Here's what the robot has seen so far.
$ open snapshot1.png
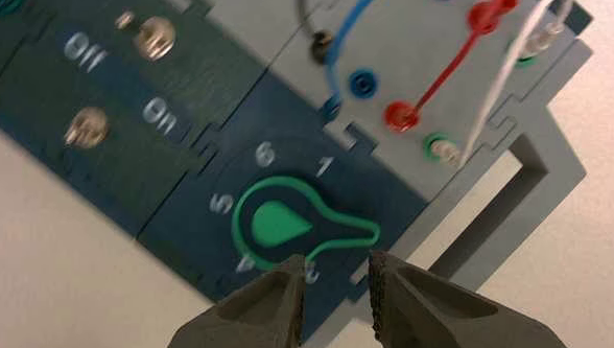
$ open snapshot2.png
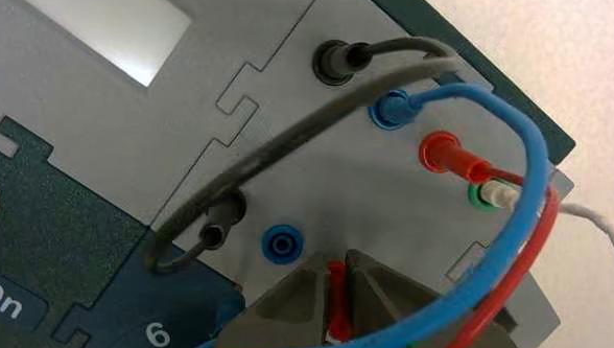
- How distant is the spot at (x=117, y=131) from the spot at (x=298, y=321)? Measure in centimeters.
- 8.7 centimeters
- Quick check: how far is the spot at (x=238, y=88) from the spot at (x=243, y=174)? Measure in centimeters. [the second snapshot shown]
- 2.7 centimeters
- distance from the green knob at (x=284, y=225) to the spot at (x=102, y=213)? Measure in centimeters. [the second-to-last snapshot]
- 9.6 centimeters
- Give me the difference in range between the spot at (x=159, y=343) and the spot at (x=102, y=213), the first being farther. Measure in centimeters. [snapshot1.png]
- 9.8 centimeters
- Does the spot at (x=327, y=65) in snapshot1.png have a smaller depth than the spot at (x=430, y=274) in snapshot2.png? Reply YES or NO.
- NO
